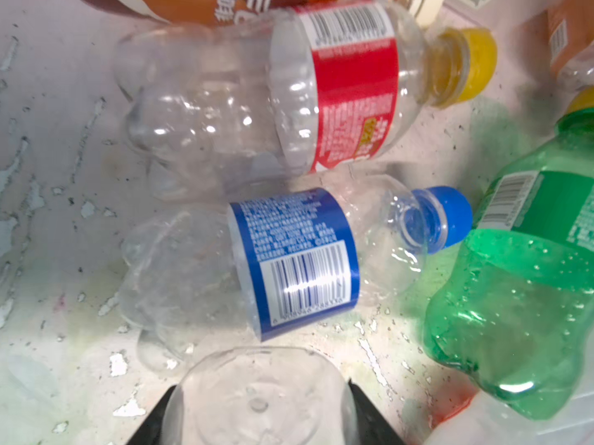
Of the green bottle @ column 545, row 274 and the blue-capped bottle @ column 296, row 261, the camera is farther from the green bottle.
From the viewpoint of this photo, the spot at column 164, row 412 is 7.3 cm away.
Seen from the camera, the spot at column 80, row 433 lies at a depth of 12.9 cm.
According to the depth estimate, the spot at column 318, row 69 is 9.7 cm from the camera.
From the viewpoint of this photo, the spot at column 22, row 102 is 12.3 cm away.
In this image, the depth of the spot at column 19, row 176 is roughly 12.3 cm.
